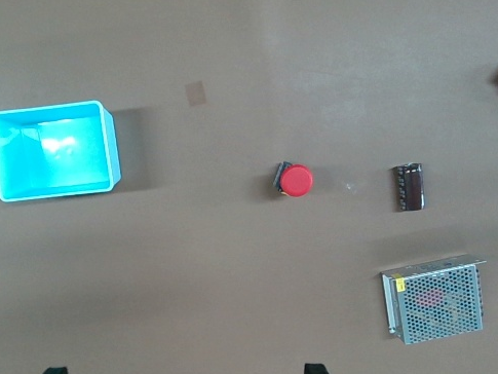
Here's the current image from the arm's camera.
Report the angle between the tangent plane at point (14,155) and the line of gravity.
6°
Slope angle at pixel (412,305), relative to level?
4°
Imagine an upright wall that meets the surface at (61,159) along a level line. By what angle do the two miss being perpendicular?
0°
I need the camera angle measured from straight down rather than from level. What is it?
6°
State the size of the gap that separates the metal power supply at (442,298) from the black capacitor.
3 inches
